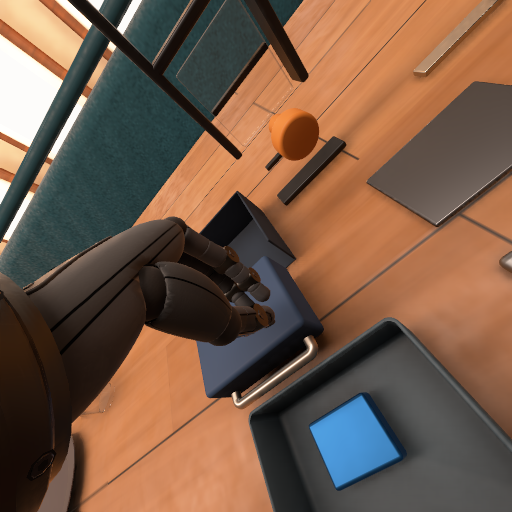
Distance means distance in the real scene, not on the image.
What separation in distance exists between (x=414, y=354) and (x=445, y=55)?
34.7 centimetres

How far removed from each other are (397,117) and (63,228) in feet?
6.44

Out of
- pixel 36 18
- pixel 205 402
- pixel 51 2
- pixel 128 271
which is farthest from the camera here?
pixel 36 18

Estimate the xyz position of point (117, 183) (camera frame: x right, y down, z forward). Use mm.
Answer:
(-905, -474, 1503)

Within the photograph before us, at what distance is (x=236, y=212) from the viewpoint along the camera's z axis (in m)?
0.38

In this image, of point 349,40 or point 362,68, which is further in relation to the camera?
point 349,40

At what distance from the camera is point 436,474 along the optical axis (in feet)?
0.52

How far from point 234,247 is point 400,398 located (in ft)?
0.98

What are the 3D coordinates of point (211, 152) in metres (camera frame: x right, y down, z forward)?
(-0.126, -0.293, 0.651)

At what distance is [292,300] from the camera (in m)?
0.21

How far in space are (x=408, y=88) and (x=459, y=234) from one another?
220 millimetres

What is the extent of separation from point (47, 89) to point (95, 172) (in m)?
0.69

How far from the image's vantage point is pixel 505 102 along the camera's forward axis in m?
0.21

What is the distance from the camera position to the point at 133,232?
0.09 metres

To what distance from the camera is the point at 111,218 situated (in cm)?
163.5

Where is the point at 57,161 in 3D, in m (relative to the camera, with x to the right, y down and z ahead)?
(-1.164, -0.554, 1.350)

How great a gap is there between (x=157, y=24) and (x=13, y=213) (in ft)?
4.62

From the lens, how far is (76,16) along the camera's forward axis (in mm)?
1366

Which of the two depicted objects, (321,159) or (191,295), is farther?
(321,159)

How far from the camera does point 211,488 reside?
26.4 cm

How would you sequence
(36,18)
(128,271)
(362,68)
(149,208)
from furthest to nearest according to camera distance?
(36,18)
(149,208)
(362,68)
(128,271)

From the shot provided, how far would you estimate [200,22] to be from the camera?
115.9 centimetres

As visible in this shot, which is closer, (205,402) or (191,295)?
(191,295)
